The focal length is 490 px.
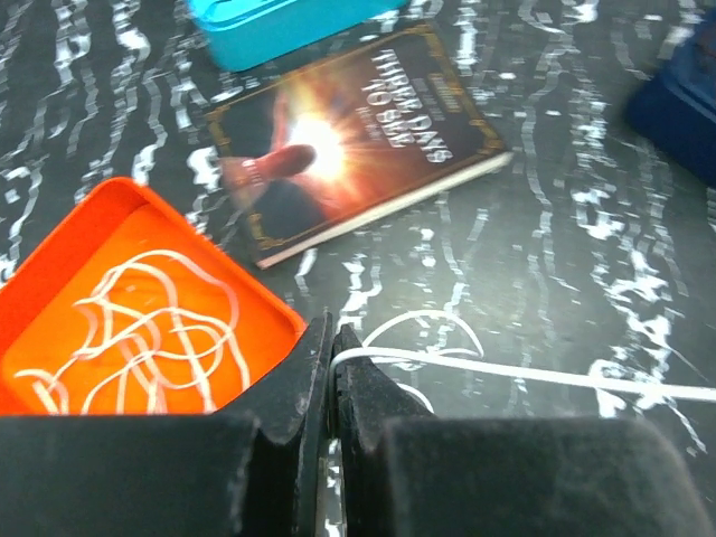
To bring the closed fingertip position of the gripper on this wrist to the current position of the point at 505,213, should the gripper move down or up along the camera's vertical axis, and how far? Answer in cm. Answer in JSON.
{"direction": "up", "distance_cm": 6.2}

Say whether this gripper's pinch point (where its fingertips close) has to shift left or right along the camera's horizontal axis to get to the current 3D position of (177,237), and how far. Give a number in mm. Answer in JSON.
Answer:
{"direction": "left", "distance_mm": 135}

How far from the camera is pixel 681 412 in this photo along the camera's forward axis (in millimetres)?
352

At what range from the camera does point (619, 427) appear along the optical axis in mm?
34

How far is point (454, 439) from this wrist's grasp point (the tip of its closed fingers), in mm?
117

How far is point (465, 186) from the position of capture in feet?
1.270

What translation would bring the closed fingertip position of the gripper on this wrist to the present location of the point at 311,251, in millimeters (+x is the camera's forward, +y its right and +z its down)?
(229, -28, -33)

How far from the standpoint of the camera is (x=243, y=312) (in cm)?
36.5

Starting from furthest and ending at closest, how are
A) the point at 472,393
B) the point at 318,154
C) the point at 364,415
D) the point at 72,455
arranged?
the point at 318,154 > the point at 472,393 > the point at 364,415 > the point at 72,455

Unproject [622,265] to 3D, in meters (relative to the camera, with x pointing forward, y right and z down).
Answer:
(0.374, 0.201, -0.002)

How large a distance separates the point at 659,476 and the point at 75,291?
41.4cm

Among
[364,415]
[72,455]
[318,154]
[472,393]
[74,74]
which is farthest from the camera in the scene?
[74,74]

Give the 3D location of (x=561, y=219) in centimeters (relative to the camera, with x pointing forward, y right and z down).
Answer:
(38.1, 15.7, -3.8)

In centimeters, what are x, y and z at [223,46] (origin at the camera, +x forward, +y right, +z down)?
(37.8, -10.7, -17.5)

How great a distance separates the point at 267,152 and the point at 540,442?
0.374 meters

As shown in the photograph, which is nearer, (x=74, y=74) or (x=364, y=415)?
(x=364, y=415)

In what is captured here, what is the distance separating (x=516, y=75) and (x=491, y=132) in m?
0.069

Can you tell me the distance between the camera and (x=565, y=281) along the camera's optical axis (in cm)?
37.1

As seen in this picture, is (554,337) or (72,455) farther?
(554,337)

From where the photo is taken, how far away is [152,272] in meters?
0.370

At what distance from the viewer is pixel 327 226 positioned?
35.8 centimetres

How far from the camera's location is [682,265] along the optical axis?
373 mm

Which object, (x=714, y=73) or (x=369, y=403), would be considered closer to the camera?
(x=369, y=403)

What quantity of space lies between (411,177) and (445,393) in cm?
16.3

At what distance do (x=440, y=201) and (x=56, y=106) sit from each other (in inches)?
13.23

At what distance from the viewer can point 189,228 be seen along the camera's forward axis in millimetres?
328

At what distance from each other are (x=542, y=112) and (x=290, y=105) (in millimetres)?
205
